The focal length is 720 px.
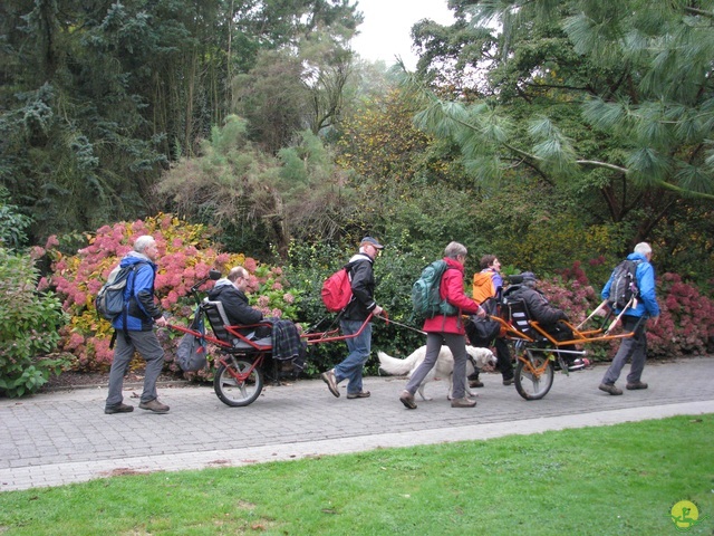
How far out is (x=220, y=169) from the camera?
53.2 ft

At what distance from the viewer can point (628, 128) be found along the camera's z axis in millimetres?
9484

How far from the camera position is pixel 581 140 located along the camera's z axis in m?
13.7

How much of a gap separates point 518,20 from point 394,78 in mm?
3326

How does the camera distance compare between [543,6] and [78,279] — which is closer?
[543,6]

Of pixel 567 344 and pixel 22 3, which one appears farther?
pixel 22 3

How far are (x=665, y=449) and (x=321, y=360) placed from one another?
5.61 metres

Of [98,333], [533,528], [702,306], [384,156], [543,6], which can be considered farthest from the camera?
[384,156]

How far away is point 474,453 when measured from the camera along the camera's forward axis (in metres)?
6.43

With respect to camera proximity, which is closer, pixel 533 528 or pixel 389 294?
pixel 533 528

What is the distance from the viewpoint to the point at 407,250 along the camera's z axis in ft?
47.5

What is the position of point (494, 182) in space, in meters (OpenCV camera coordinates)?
(1.97, -1.22, 10.27)

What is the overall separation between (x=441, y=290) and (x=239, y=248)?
30.4 ft

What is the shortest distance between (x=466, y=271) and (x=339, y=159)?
20.3ft

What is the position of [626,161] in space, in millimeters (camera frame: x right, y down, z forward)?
(3688, -1458, 9852)

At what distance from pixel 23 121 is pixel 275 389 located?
986 centimetres

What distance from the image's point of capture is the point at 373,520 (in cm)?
472

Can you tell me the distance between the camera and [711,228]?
17.1m

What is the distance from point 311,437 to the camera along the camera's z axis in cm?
716

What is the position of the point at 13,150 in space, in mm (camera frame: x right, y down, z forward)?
(-7865, -2699, 16500)

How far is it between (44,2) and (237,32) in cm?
833

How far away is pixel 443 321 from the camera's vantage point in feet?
27.6

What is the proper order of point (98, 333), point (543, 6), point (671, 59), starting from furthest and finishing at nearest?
point (98, 333)
point (671, 59)
point (543, 6)
